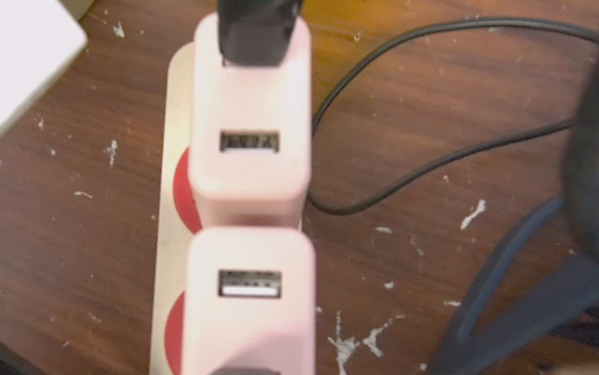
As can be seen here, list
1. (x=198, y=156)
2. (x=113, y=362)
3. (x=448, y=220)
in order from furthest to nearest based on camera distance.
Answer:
(x=448, y=220)
(x=113, y=362)
(x=198, y=156)

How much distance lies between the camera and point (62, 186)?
0.502 feet

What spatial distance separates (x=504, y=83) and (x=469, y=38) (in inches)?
0.76

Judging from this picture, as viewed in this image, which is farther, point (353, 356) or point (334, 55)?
point (334, 55)

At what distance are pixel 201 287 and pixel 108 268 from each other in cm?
8.9

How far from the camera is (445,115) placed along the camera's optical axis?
0.550ft

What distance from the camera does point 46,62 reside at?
0.086 meters

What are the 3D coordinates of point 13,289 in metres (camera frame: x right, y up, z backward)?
(-0.104, -0.034, -0.141)

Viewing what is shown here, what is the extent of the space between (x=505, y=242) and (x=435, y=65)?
0.062 meters

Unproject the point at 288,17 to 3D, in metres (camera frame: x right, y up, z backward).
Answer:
(-0.002, 0.025, -0.077)

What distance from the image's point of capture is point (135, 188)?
0.154 meters

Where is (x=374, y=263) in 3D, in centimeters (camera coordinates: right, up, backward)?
(2.4, -2.5, -15.2)

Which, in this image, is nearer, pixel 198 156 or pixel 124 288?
pixel 198 156

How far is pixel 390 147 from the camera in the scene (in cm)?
16.3

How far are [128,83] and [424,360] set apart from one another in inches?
5.49

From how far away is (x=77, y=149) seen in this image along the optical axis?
6.19 inches

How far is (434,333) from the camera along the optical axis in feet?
0.482

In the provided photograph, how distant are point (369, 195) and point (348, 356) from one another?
0.169 ft

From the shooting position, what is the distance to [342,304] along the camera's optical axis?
5.80 inches

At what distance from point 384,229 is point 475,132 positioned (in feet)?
0.145

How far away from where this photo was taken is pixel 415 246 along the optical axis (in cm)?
15.4

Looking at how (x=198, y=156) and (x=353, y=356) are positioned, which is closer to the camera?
(x=198, y=156)

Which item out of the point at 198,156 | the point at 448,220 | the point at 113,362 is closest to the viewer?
the point at 198,156
